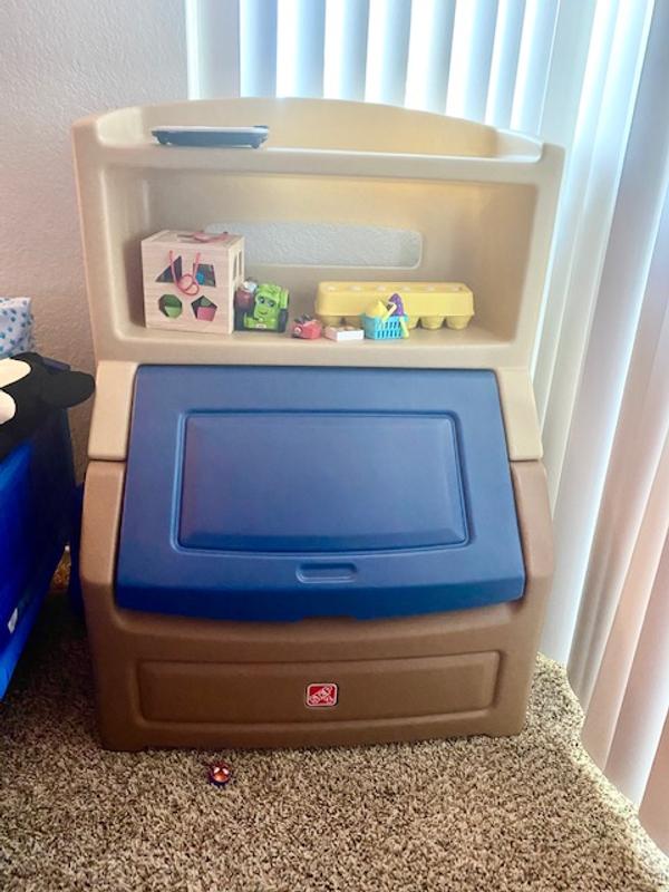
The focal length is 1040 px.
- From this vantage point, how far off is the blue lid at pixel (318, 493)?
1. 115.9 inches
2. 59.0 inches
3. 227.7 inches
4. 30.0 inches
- 2. 59.0 inches
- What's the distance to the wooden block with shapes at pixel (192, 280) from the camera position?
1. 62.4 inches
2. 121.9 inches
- 1. 62.4 inches
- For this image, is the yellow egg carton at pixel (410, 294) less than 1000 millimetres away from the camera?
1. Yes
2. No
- 2. No
